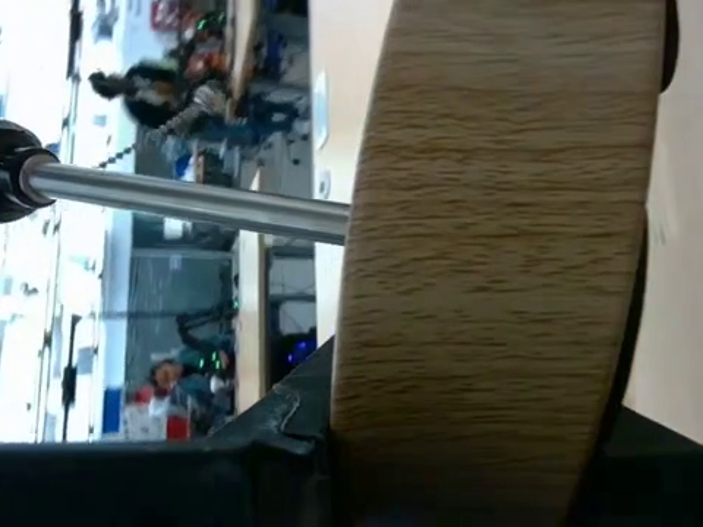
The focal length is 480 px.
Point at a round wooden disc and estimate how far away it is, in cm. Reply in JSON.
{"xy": [492, 246], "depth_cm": 6.2}
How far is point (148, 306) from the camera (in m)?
3.661
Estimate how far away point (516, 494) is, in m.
0.063
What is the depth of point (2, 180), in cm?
14.6
